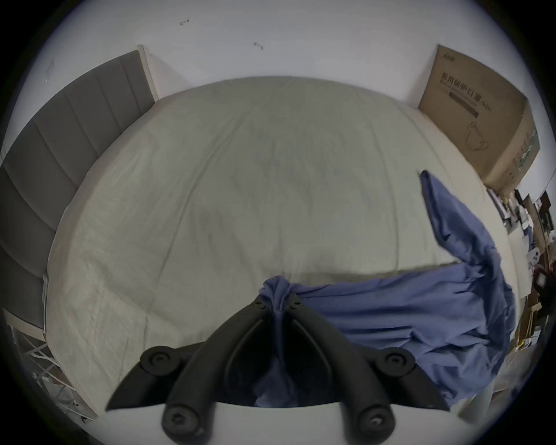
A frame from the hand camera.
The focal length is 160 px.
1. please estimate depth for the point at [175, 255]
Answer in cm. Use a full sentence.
The point at [175, 255] is at a depth of 15.7 centimetres.
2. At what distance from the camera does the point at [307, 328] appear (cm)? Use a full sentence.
The point at [307, 328] is at a depth of 6.3 centimetres.
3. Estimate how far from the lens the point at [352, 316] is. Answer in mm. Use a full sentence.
Seen from the camera, the point at [352, 316] lies at a depth of 123 millimetres.
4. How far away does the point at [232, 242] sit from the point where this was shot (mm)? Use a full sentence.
From the viewpoint of this photo, the point at [232, 242] is 166 millimetres away.
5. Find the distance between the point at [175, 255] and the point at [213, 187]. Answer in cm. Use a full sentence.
As the crow flies, the point at [175, 255] to the point at [213, 187] is 9.9 centimetres.
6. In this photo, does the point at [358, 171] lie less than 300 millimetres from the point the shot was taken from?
yes
